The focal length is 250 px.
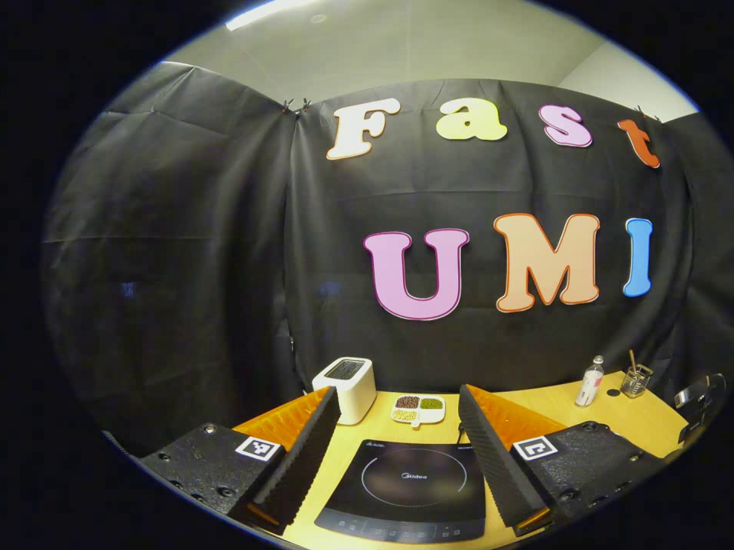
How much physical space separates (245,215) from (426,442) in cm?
93.5

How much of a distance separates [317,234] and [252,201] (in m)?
0.277

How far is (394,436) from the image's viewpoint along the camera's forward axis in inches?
20.07

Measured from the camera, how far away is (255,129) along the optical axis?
2.380 ft

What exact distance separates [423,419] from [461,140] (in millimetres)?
955

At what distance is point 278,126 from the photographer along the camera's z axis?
0.832m

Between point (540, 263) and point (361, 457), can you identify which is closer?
point (361, 457)

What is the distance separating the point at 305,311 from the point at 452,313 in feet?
1.655

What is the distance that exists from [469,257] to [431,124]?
0.527 meters

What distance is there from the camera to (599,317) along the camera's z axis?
0.494 metres

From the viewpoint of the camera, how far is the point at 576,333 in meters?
0.528

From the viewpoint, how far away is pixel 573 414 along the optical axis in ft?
1.297

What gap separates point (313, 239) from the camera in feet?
2.744

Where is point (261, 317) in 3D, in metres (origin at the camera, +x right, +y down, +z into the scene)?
(-0.368, 0.163, 0.783)

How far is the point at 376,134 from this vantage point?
730mm

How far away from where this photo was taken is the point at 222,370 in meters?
0.600

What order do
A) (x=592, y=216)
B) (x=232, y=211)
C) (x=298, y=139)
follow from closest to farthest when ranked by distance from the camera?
(x=592, y=216)
(x=232, y=211)
(x=298, y=139)

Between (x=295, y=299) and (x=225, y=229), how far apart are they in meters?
0.375

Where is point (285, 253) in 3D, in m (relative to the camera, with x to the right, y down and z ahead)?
(-0.309, -0.089, 0.887)

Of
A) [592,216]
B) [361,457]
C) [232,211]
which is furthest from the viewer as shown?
[232,211]

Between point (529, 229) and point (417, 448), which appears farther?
point (529, 229)

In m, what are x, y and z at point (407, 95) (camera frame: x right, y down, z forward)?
(0.120, -0.775, 0.682)

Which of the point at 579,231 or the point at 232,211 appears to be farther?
the point at 232,211
